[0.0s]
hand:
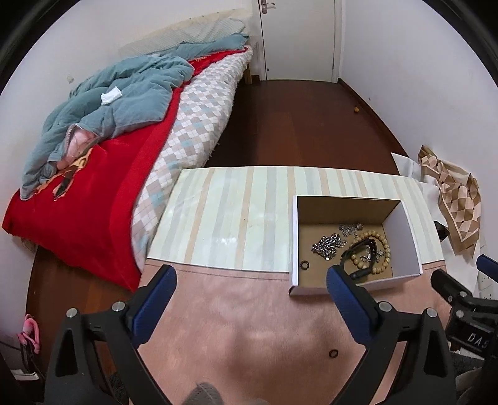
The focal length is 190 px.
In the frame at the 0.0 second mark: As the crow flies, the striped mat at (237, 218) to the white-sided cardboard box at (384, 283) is 24.9 cm.
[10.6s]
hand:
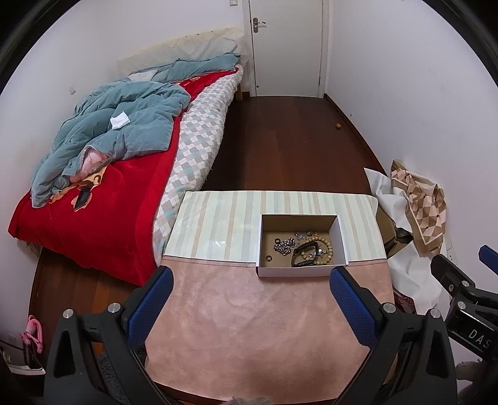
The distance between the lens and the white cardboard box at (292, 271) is 35.5 cm.
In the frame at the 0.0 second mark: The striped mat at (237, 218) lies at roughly 32.2 cm from the camera.
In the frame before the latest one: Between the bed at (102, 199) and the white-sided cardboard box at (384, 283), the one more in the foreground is the white-sided cardboard box.
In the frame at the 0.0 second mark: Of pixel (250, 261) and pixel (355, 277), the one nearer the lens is pixel (355, 277).
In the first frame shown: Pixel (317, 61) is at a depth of 156.2 cm.
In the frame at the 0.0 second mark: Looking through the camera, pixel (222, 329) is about 22.5 cm away.
